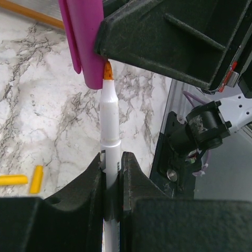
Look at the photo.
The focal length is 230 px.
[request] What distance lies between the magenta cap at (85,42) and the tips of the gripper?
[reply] 8.4 cm.
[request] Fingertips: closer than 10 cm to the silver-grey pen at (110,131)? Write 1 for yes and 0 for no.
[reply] 1
